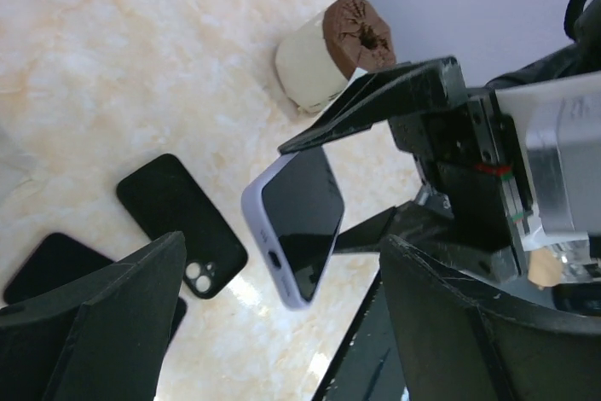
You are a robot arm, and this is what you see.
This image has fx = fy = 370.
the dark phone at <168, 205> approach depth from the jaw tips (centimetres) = 16.1
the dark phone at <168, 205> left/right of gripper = left
